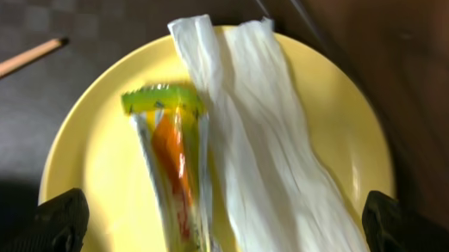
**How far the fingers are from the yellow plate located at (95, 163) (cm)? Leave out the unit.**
9.2

